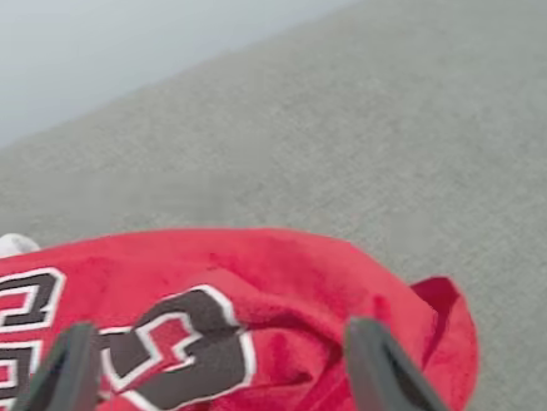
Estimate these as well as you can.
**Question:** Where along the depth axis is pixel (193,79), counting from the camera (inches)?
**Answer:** 16.5 inches from the camera.

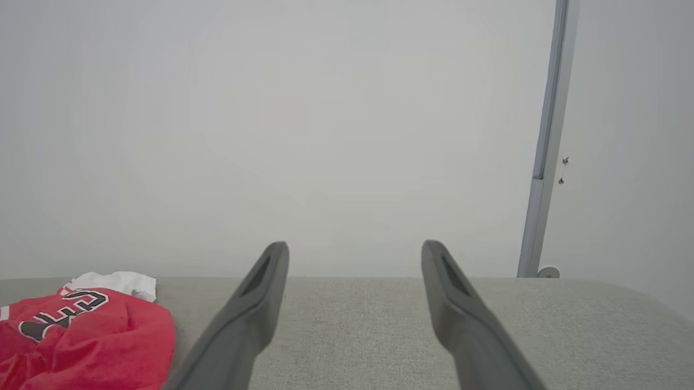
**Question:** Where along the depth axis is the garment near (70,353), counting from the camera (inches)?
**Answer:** 9.7 inches from the camera.

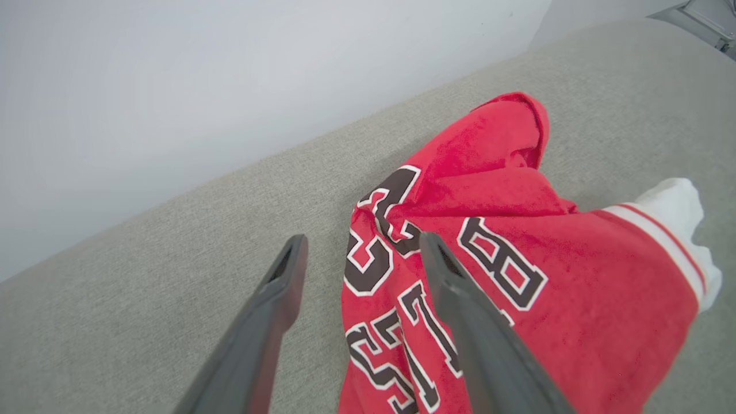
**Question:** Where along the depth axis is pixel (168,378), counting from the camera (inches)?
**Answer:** 8.2 inches from the camera.

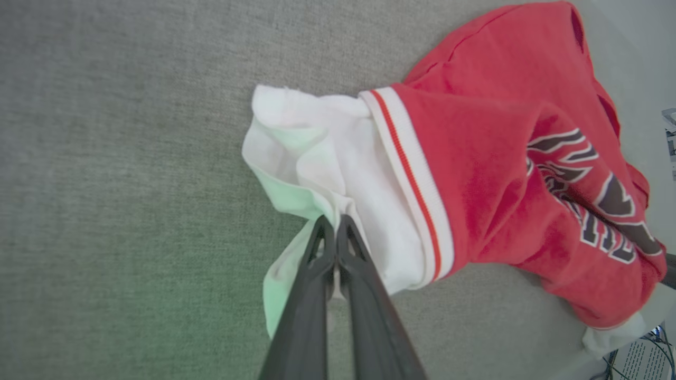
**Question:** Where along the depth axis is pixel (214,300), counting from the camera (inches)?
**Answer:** 4.6 inches from the camera.

